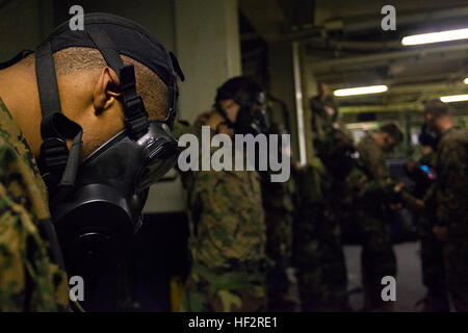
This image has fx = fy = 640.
From the lens, the man wearing gas mask at pixel [229, 214] is about 10 ft away.
